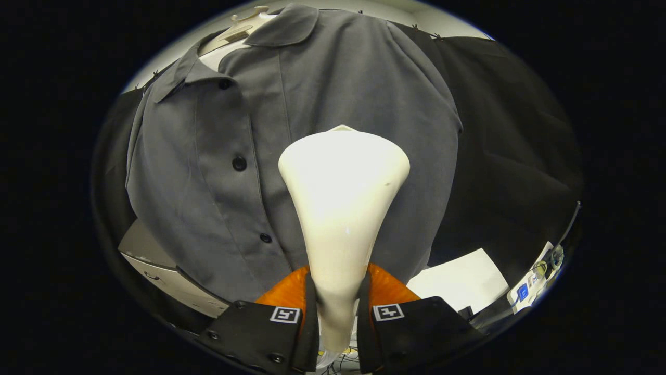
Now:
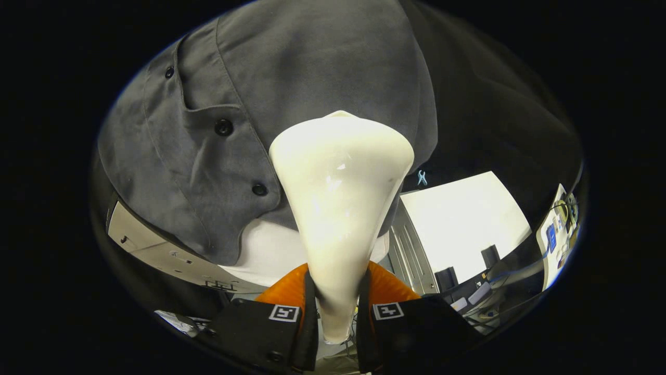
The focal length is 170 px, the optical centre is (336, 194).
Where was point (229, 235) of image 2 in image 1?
hidden
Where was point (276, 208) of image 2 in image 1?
hidden
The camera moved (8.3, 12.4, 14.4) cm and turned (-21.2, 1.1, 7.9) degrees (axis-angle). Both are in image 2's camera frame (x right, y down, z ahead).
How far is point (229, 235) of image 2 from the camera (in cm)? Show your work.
Match in image 1: hidden, so can't triangulate
Estimated depth: about 21.0 cm
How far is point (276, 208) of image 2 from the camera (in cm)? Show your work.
Match in image 1: hidden, so can't triangulate
Estimated depth: about 19.5 cm
